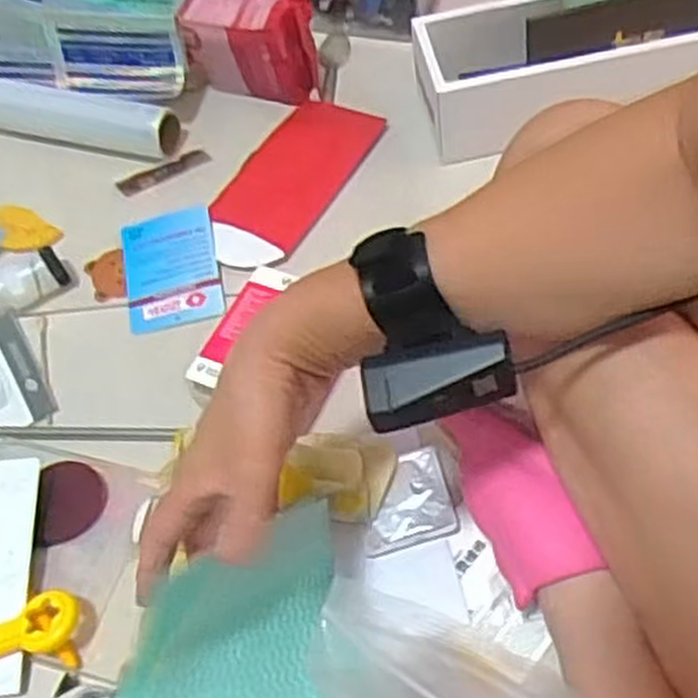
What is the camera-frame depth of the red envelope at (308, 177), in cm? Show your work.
Edge pixels: (348, 108), (223, 264)
Real size across the line of sight ≈ 16.7 cm
Apparent size = √((348 - 223)² + (264 - 108)²) = 200 px
Focal length ≈ 850 px
Distance from the camera = focal length · real size / apparent size = 850 · 16.7 / 200 = 71.0 cm
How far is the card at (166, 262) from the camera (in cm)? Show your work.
Edge pixels: (161, 215), (180, 326)
Real size across the line of sight ≈ 8.9 cm
Apparent size = √((180 - 161)² + (326 - 215)²) = 113 px
Distance from the camera = focal length · real size / apparent size = 850 · 8.9 / 113 = 66.9 cm
